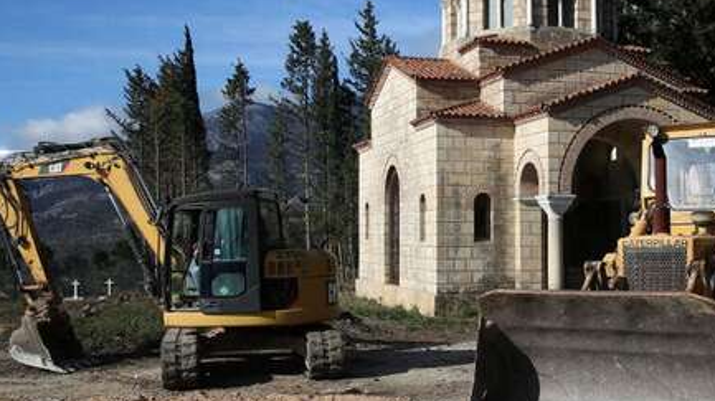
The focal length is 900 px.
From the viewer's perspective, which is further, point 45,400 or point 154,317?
point 154,317

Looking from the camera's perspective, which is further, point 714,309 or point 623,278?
point 623,278

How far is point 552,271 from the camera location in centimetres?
1972

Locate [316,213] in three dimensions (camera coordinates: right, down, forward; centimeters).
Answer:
(-211, 68, 4768)

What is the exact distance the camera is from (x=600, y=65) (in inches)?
849

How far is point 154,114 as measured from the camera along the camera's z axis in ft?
153

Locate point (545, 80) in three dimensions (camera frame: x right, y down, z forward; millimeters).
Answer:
(4501, -2883, 21292)

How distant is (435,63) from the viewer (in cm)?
2411

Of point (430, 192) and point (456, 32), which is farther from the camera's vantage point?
point (456, 32)

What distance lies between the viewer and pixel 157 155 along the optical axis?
149ft

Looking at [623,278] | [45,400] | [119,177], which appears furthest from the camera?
[119,177]

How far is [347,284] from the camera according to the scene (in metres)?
35.0

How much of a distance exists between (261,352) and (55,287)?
4091 mm

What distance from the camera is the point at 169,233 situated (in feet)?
41.3

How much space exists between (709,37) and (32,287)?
81.2ft

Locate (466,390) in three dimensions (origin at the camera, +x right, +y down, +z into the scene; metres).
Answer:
(1.34, 2.33, 11.07)

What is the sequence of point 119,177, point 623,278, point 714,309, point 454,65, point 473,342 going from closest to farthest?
point 714,309
point 623,278
point 119,177
point 473,342
point 454,65

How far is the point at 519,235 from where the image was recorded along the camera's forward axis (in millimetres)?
20600

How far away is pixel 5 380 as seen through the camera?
43.8 feet

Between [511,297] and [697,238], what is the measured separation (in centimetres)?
180

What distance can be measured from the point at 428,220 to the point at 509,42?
5.27m

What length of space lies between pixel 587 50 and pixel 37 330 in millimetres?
13841

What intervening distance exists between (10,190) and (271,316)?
519 centimetres
